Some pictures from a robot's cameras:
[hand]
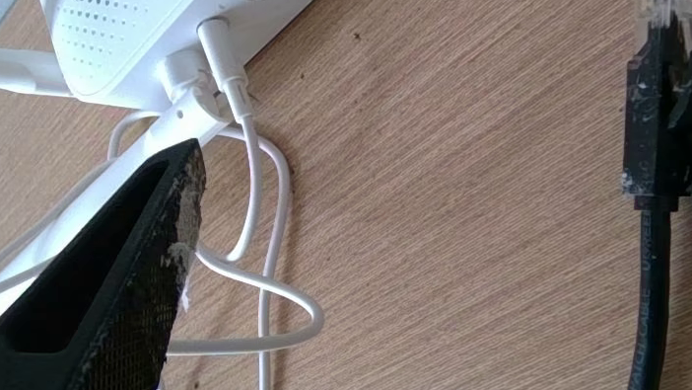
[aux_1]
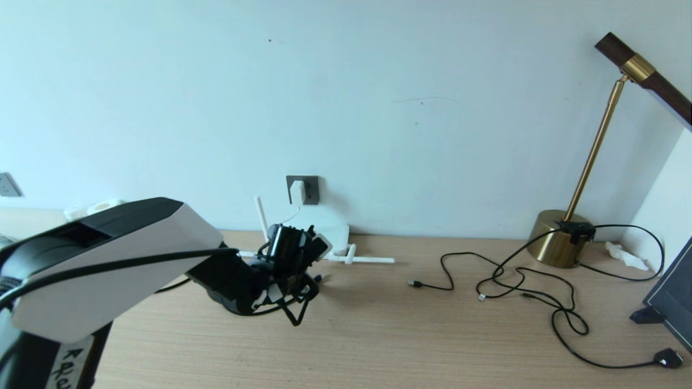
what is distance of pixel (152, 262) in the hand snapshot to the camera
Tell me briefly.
Roughly 9.2 centimeters from the viewpoint.
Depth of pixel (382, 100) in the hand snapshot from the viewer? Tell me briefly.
Close to 17.0 centimeters.
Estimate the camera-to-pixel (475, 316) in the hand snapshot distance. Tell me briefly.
It's about 15.4 centimeters away.
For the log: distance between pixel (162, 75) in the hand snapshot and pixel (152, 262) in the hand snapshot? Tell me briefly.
Somewhere around 10.4 centimeters.
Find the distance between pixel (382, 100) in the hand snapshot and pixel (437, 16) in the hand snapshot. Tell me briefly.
roughly 2.6 centimeters
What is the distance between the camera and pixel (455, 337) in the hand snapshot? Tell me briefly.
Pixel (455, 337) in the hand snapshot sits about 15.7 centimeters away.
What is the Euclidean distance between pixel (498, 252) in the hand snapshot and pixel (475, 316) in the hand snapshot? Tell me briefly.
The distance is about 1.7 centimeters.
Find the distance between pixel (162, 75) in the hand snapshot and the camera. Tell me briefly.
18.4 centimeters from the camera.
